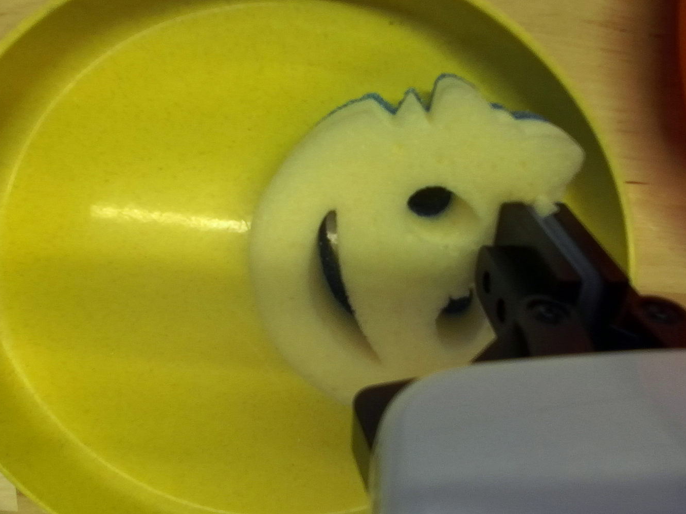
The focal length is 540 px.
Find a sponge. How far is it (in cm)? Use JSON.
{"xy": [365, 186], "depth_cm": 15.4}
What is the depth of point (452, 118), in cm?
14.5
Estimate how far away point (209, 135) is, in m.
0.19
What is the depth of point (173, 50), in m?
0.18
